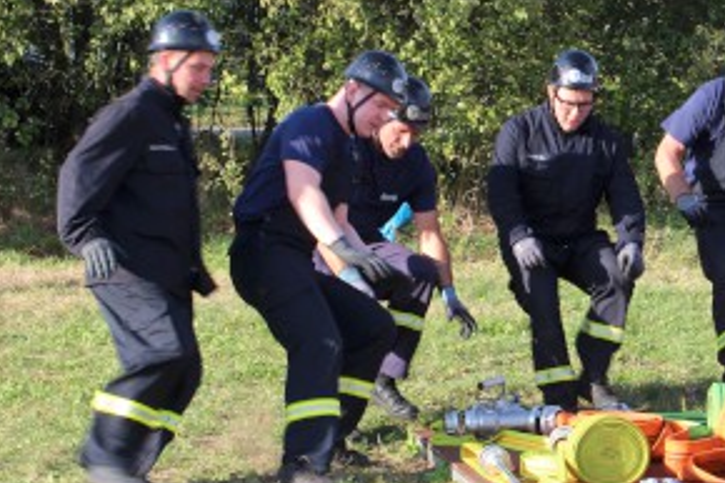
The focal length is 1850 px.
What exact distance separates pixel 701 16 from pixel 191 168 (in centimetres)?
1176

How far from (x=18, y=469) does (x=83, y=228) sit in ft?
5.14

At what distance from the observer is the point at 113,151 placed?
8.18m

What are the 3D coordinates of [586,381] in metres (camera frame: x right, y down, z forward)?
(1.23, 0.77, 10.21)

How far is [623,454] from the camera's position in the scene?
7623 mm

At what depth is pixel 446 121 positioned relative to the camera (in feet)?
58.1

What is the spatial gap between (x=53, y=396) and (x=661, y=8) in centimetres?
1019

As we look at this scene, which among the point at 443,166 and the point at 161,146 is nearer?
the point at 161,146

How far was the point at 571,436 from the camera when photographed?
7646mm

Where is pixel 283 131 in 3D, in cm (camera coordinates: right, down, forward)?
(-37, -52, 877)

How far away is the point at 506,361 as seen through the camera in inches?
467

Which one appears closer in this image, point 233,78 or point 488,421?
point 488,421

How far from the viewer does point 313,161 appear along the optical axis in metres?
8.66

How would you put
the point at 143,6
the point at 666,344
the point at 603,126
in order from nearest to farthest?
1. the point at 603,126
2. the point at 666,344
3. the point at 143,6

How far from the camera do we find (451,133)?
696 inches

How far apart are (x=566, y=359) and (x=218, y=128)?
31.8ft

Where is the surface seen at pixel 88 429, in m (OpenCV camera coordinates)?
(-1.32, 0.91, 9.16)

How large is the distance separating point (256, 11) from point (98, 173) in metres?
10.7

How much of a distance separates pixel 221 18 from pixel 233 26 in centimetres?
40

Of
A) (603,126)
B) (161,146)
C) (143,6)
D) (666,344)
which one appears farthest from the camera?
(143,6)

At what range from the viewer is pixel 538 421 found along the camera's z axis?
363 inches

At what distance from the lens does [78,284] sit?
15.9 metres

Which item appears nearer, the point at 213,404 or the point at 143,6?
the point at 213,404
